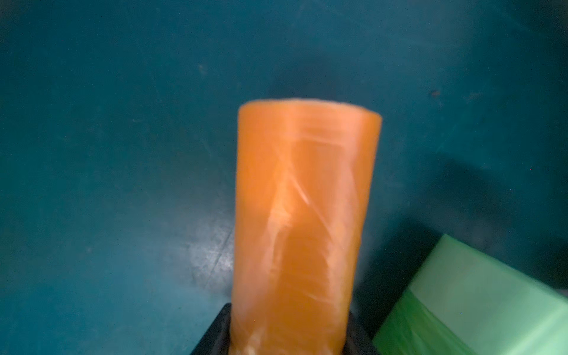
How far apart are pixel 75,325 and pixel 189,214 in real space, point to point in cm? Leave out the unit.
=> 9.7
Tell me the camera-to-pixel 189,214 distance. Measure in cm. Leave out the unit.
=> 9.6
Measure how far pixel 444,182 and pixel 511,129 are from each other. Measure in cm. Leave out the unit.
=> 3.2
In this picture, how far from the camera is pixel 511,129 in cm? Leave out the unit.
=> 8.3
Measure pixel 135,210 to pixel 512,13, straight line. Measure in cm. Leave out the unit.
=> 17.5
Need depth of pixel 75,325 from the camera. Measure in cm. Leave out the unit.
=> 11.3
